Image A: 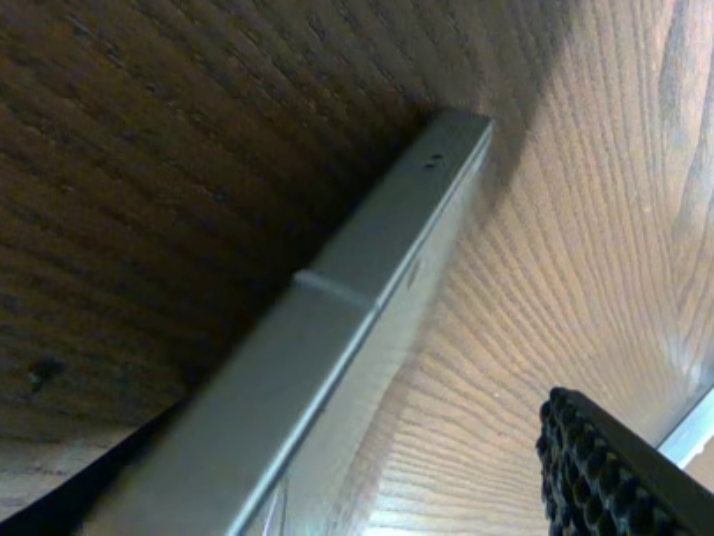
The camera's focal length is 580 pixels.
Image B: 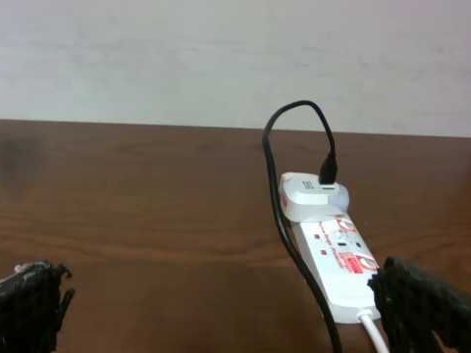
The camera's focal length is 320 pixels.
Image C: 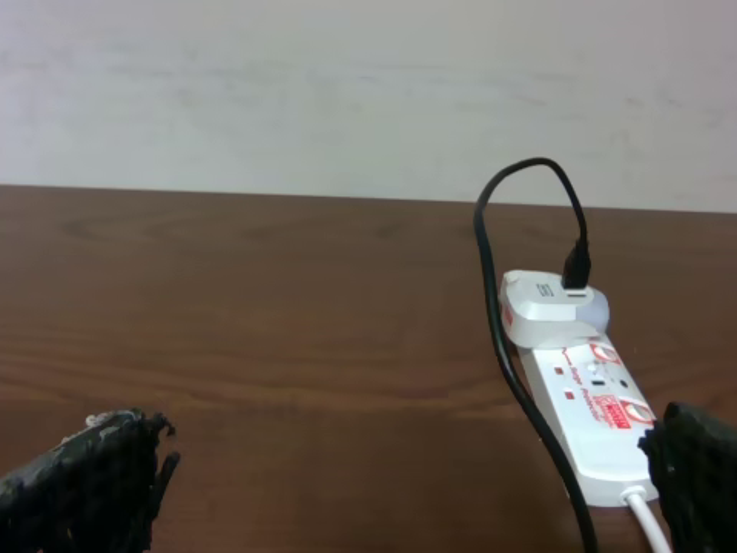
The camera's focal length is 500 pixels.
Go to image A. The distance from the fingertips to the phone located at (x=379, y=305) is 4.6 cm.
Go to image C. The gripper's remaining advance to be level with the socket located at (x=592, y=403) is 16.9 cm.
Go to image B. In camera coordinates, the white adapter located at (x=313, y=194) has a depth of 33.3 cm.
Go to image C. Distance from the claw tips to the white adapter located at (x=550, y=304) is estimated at 26.1 cm.
